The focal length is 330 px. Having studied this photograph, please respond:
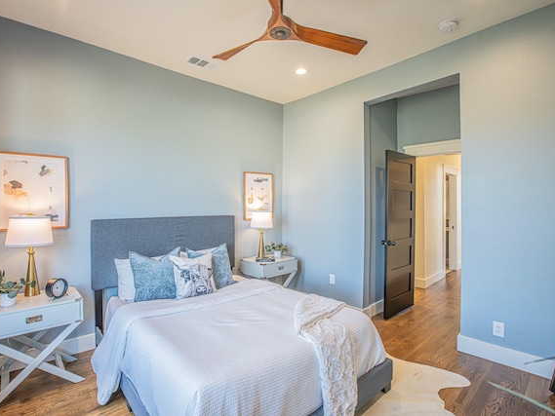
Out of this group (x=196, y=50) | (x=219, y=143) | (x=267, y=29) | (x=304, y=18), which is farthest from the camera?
(x=219, y=143)

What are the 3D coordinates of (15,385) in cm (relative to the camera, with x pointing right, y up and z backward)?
(-188, -127, -231)

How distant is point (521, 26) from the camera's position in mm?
2832

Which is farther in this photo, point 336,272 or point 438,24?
point 336,272

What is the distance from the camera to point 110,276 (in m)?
3.15

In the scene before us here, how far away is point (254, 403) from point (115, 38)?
321 cm

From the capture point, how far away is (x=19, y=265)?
9.04 feet

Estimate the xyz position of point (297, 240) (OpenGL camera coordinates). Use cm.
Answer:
(27, -46, -475)

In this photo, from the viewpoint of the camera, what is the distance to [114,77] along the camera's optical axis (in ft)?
10.8

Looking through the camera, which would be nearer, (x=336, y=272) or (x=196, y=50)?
(x=196, y=50)

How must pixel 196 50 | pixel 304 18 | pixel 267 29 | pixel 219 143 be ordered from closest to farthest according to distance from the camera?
pixel 267 29 < pixel 304 18 < pixel 196 50 < pixel 219 143

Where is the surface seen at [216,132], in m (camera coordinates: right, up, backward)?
(-0.77, 0.94, -4.10)

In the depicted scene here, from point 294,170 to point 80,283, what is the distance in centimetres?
298

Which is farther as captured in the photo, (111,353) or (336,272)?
(336,272)

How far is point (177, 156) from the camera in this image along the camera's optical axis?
3743 mm

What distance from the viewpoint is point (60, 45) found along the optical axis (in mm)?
2964

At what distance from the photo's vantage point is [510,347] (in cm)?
293

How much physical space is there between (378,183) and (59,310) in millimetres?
3630

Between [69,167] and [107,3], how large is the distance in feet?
4.71

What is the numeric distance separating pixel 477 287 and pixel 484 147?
128cm

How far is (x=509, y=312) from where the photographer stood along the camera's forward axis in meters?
2.92

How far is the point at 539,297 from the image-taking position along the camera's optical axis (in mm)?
2779

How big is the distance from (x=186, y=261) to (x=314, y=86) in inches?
106
